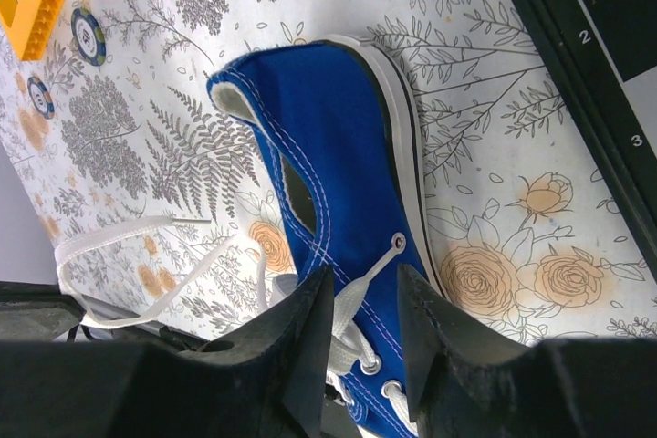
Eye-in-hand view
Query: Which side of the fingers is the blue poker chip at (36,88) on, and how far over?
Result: 0.320 m to the left
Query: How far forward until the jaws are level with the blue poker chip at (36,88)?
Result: About 0.261 m
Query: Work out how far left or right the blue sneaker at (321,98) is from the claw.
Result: 0.015 m to the left
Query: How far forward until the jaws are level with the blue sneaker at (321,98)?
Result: About 0.043 m
